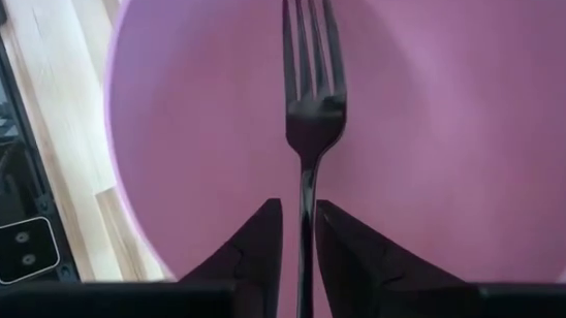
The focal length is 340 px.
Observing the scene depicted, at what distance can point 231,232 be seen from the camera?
0.145 m

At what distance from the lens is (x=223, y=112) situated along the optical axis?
0.510 ft

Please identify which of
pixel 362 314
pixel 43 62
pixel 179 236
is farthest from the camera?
pixel 43 62

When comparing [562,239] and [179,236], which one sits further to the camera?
[179,236]

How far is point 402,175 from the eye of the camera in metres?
0.146

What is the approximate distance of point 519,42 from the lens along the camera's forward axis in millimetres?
90

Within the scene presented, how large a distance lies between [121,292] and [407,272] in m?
0.049

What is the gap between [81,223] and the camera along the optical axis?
10.60 inches

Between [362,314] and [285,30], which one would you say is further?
[285,30]

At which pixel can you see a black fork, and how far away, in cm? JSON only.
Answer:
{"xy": [309, 91], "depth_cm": 12.9}

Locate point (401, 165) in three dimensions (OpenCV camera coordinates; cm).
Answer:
(5.1, 0.3, 14.7)

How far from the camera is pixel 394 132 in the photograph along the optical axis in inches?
5.82

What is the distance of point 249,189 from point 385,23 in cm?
9.2

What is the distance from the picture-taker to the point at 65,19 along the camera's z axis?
0.244 metres

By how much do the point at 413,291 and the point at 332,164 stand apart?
11.1cm

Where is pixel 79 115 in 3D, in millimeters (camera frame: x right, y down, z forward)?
(-160, -34, 252)

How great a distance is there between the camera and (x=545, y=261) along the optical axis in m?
0.082

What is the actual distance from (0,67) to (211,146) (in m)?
0.271
